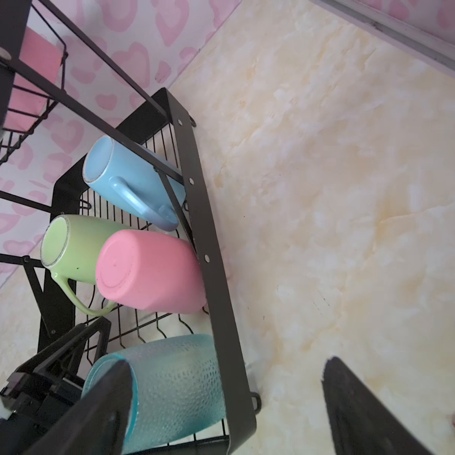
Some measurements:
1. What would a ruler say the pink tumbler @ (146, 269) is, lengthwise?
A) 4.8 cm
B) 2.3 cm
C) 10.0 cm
C
